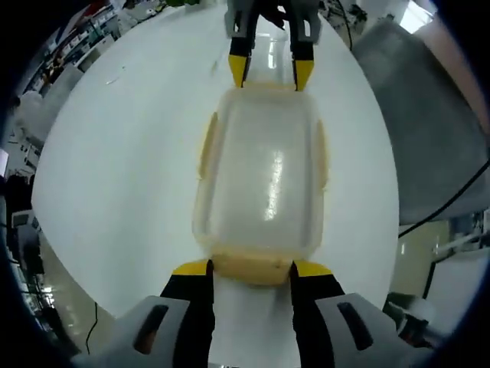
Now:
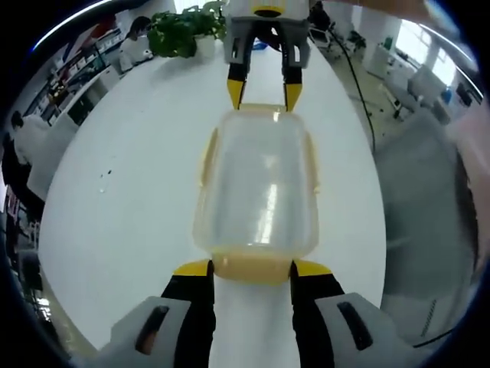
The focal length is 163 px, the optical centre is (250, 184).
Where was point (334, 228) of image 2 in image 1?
[319, 68]
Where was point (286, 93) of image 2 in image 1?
moved
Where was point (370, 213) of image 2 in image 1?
[352, 72]
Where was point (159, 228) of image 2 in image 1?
[168, 73]
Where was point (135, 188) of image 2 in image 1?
[149, 64]
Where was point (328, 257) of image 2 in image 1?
[318, 81]
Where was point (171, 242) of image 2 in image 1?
[177, 76]
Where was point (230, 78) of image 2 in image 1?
moved
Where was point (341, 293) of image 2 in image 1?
on the gripper
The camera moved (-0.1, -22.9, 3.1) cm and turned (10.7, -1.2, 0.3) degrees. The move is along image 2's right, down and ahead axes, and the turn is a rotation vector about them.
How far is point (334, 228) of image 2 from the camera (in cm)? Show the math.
Same point in image 1: (319, 68)
Lens distortion: too large to triangulate
Depth by eye ~ 21.4 cm
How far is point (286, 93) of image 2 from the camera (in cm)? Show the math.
Same point in image 1: it moved, so can't triangulate
Depth by eye ~ 17.4 cm
